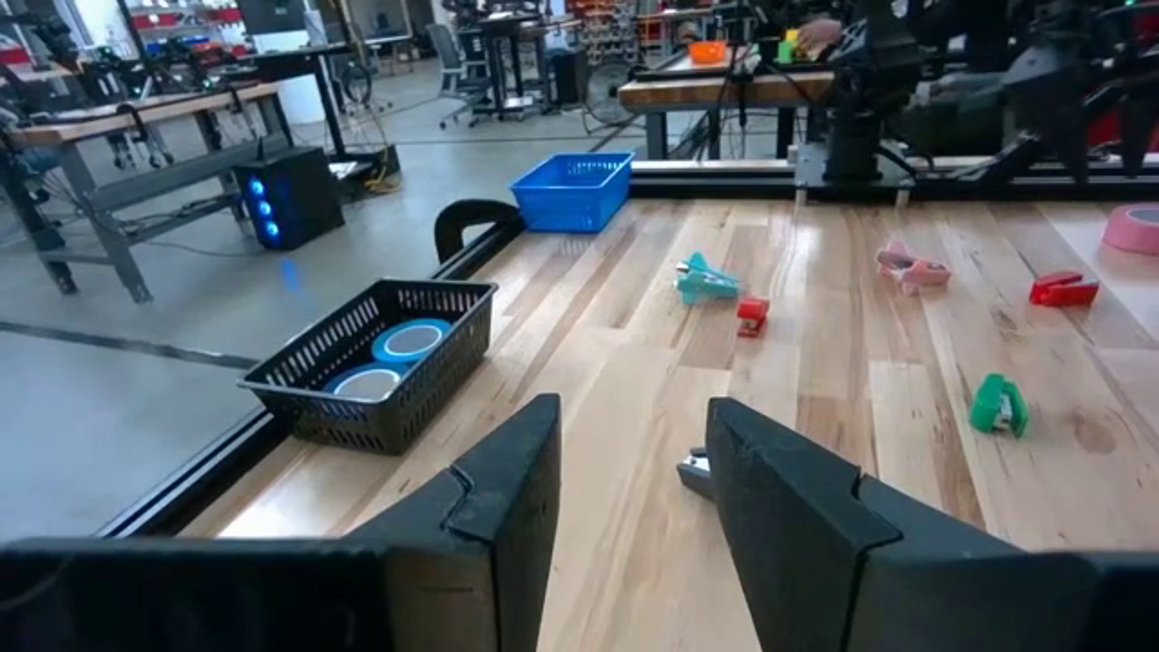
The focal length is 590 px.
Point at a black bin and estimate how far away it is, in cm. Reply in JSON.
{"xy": [375, 426], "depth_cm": 35.0}
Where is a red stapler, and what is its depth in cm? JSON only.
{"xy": [1060, 288], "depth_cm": 43.7}
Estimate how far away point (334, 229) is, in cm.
352.2
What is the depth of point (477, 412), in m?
0.397
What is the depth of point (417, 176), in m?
4.385
